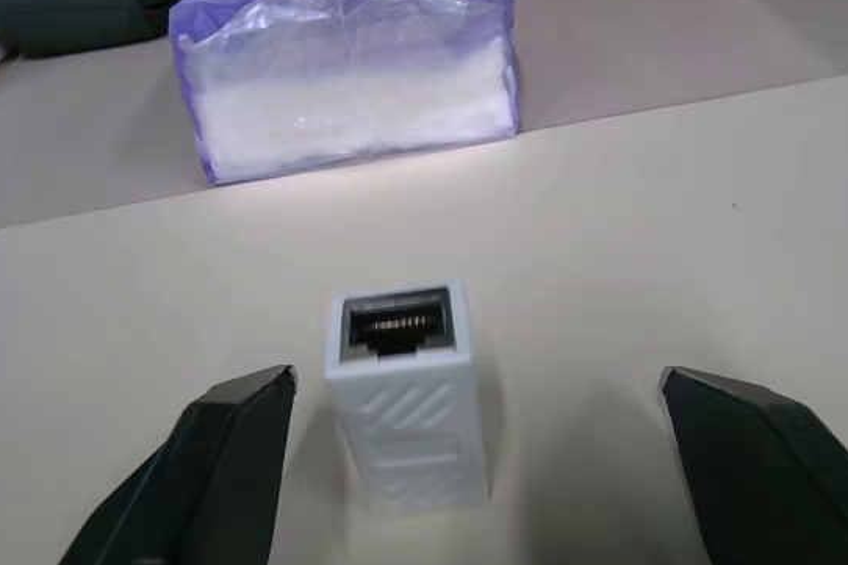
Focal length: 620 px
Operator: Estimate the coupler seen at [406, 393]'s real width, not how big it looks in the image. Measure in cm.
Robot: approximately 2.0cm
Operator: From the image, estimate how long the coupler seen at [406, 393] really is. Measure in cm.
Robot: approximately 3.5cm
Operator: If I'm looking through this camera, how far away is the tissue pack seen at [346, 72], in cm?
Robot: approximately 15.2cm
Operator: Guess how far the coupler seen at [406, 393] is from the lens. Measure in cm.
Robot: approximately 8.4cm
